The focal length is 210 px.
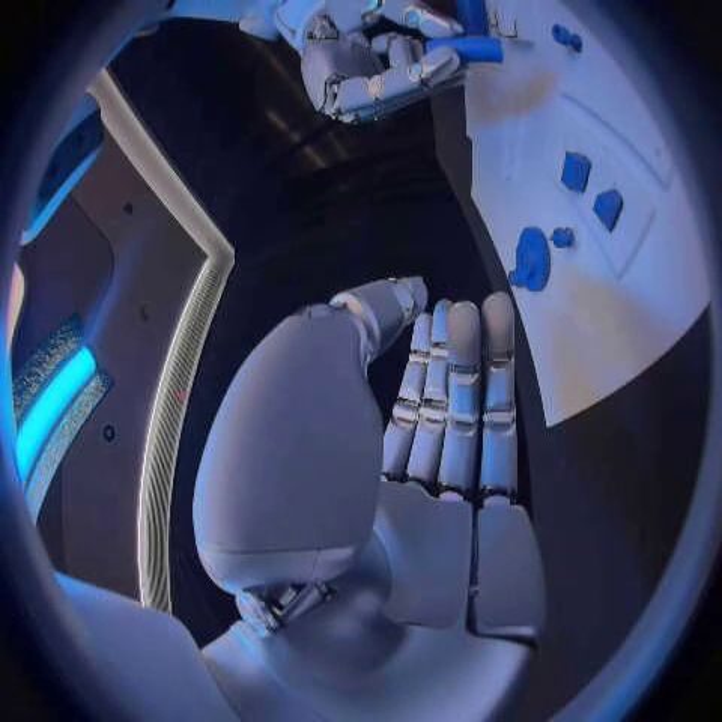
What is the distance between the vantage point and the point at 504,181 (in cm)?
18.6

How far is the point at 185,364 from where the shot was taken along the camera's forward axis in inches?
47.37

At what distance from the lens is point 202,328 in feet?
4.30

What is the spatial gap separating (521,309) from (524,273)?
0.193ft

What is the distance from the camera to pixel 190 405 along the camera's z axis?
1282 mm

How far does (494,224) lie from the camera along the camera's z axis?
255 mm

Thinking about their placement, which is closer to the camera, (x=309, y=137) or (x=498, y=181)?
(x=498, y=181)

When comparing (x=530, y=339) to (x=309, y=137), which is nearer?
(x=530, y=339)

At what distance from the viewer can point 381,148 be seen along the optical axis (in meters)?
0.84

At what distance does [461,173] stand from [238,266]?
1752 millimetres

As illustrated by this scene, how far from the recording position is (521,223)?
0.18m

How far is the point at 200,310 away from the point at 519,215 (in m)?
1.84

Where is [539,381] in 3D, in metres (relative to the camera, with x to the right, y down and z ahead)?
(0.226, 0.020, 0.205)

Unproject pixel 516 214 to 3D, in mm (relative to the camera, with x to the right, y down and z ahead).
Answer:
(189, -146, 185)

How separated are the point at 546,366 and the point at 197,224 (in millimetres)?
1853

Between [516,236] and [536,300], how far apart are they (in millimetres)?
70

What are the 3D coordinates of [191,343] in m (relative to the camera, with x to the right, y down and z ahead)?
(-1.322, -0.112, 1.239)

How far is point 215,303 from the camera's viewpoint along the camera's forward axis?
4.573ft

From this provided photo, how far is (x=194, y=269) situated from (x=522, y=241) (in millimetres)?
1851

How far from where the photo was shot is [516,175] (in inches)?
6.18
